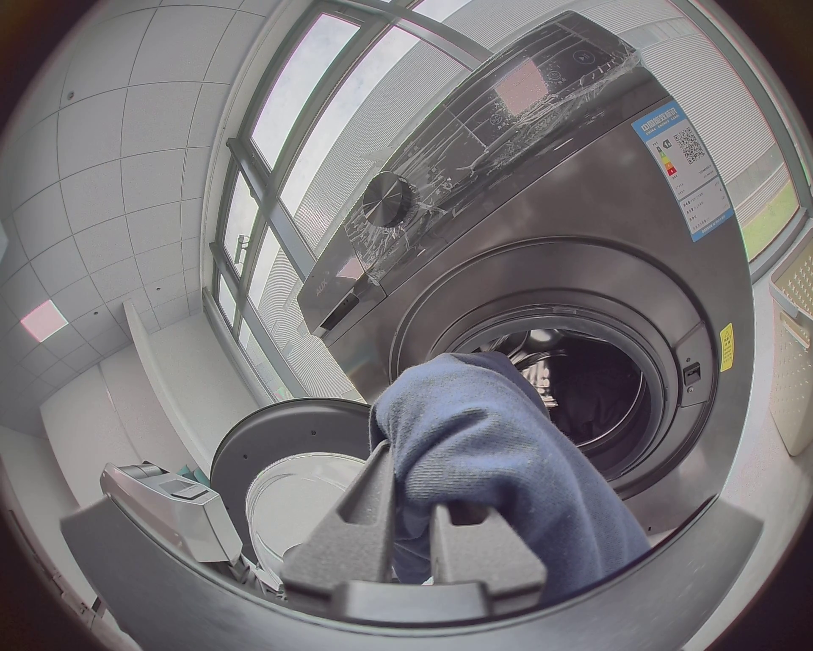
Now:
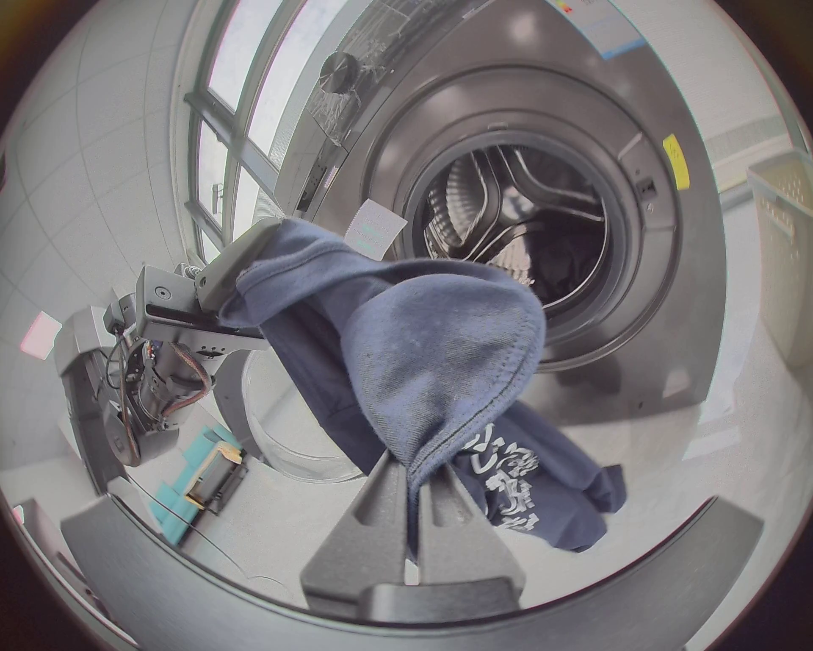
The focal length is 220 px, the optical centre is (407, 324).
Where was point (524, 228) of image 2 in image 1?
[549, 353]
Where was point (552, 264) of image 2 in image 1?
[578, 403]
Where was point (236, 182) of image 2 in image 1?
[262, 240]
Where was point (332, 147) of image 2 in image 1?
[369, 284]
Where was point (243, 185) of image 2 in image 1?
[267, 243]
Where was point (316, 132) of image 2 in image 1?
[352, 262]
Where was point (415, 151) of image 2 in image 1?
[464, 313]
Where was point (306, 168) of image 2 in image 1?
[337, 295]
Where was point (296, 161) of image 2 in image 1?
[325, 281]
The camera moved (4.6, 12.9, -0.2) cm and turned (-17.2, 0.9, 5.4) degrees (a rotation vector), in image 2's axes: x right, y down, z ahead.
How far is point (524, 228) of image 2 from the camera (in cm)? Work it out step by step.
In image 1: (549, 353)
Lens distortion: too large to triangulate
Depth ≈ 47.2 cm
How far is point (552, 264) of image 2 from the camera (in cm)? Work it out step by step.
In image 1: (578, 403)
Lens distortion: too large to triangulate
Depth ≈ 37.1 cm
